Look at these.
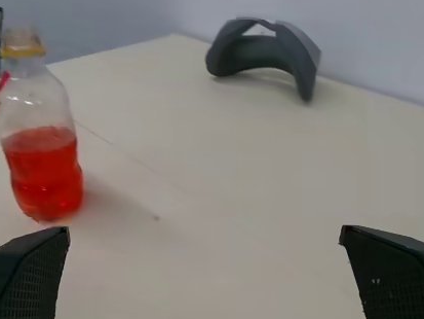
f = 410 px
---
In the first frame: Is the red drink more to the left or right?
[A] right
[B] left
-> [B]
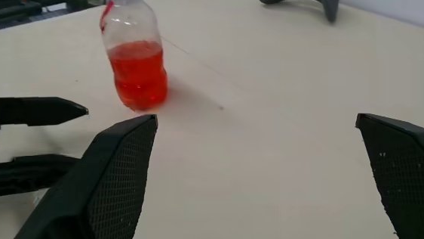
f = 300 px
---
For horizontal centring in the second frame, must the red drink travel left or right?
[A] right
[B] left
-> [A]
